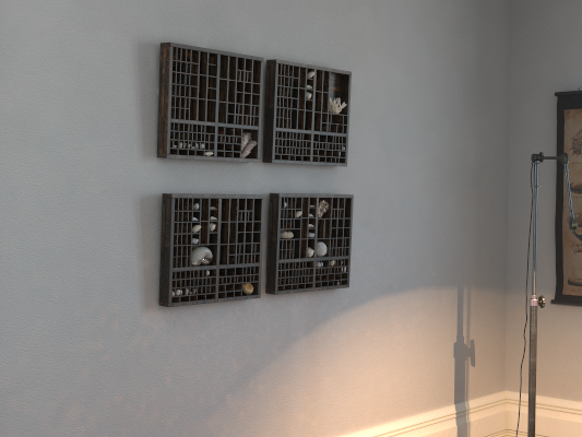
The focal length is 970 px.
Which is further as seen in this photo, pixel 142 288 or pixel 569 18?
pixel 569 18

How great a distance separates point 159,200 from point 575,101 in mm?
2492

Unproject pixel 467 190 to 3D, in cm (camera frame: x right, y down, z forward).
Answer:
(93, -15, 507)

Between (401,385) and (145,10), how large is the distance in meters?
2.20

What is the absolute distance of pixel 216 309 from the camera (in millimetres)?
3816

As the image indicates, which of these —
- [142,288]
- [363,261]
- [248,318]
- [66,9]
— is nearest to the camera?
[66,9]

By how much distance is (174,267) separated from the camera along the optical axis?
11.8 ft

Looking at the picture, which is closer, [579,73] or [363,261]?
[363,261]

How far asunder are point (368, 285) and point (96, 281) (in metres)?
1.49

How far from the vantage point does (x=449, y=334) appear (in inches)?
196

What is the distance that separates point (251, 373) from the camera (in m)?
3.96

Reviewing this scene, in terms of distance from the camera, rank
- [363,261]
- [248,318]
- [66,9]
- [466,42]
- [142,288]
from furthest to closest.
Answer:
1. [466,42]
2. [363,261]
3. [248,318]
4. [142,288]
5. [66,9]

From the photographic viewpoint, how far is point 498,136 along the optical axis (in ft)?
17.3

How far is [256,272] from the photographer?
3901 millimetres

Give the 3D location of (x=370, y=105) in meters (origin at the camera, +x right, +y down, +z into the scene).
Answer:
(0.37, -0.52, 4.48)

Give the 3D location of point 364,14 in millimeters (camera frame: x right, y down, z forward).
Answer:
(335, -926, 4431)

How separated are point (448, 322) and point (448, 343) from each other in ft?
0.36

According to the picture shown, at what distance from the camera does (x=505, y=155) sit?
5.33 metres

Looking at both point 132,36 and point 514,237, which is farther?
point 514,237

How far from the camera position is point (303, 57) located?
414cm

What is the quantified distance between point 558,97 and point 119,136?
103 inches

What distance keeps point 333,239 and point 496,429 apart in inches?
69.8

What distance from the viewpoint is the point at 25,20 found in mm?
3210
